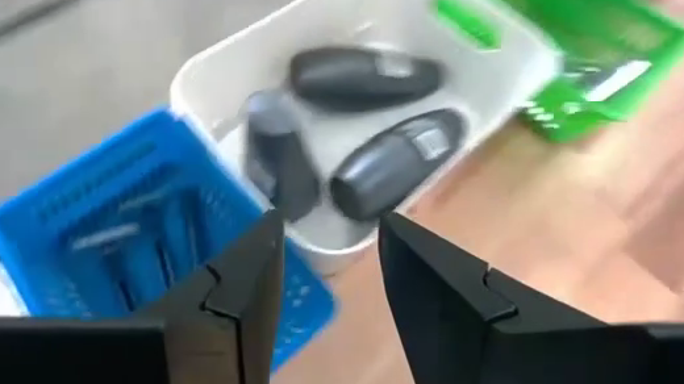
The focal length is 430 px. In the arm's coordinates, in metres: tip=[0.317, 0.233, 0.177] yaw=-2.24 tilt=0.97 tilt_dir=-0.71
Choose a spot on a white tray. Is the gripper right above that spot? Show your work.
White tray: pixel (359, 12)
Going straight down, the gripper lands at: (302, 337)
Gap right in the image ≈ 0.043 m
Gap up in the image ≈ 0.224 m
Image right, in the arm's axes = (cos(yaw), sin(yaw)) = (cos(-2.24), sin(-2.24)) = (-0.620, -0.784)
Image up, in the arm's axes = (-sin(yaw), cos(yaw)) = (0.784, -0.620)
Move = gap right × image right + gap up × image up = 0.043 × (-0.620, -0.784) + 0.224 × (0.784, -0.620) = (0.149, -0.173) m
New position = tip + move = (0.317, 0.233) + (0.149, -0.173) = (0.466, 0.060) m
Distance to move = √(0.149² + (-0.173)²) = 0.228 m
Lined up (within 0.02 m)? 0.228 ≥ 0.02, so no
